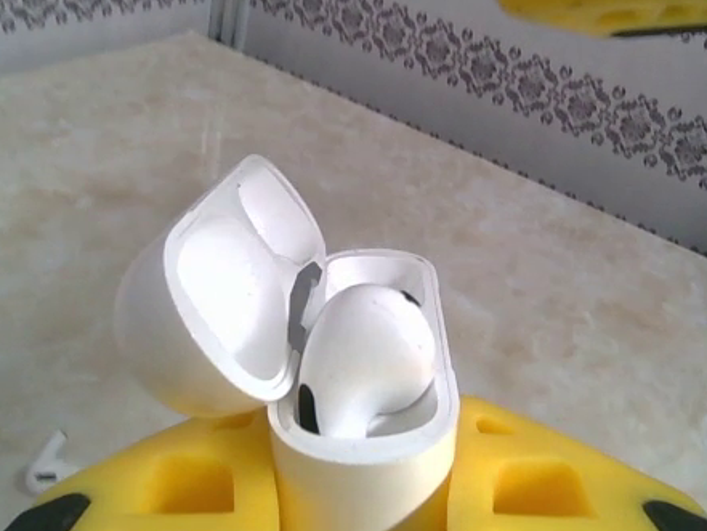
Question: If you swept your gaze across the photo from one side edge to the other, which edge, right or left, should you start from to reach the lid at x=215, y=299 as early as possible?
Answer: left

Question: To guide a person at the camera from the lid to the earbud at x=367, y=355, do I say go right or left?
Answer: right

